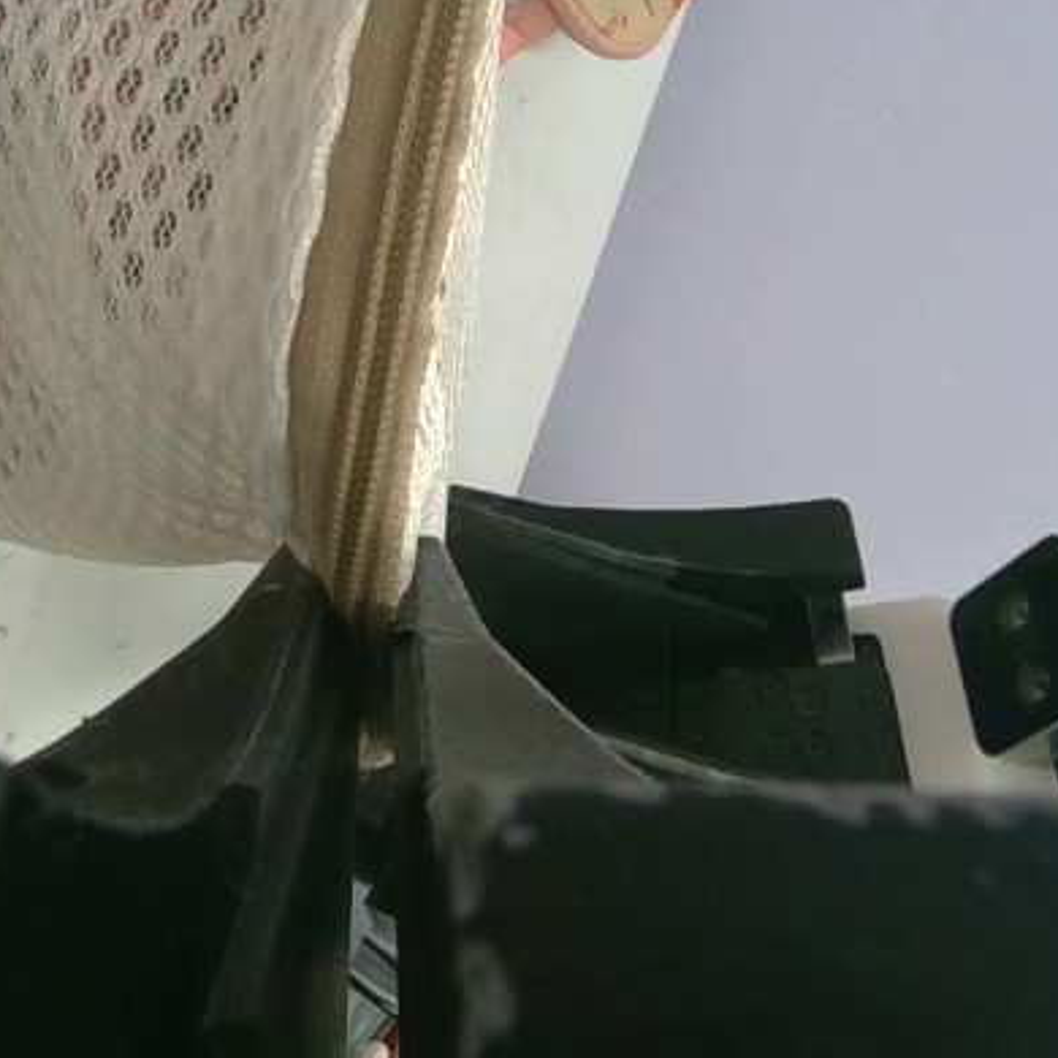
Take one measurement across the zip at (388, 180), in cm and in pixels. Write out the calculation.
Physical span: about 1.3 cm
Edge pixels: (332, 171), (458, 192)
Span in the image = sqrt((458 - 332)^2 + (192 - 171)^2) = 128 px
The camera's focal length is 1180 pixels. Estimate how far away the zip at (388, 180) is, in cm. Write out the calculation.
Distance = focal length * physical span / span in the image = 1180 * 1.3 / 128 = 12.0 cm
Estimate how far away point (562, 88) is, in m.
0.571
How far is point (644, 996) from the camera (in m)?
0.029
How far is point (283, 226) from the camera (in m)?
0.123
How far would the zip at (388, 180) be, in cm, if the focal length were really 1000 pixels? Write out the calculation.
Distance = focal length * physical span / span in the image = 1000 * 1.3 / 128 = 10.2 cm
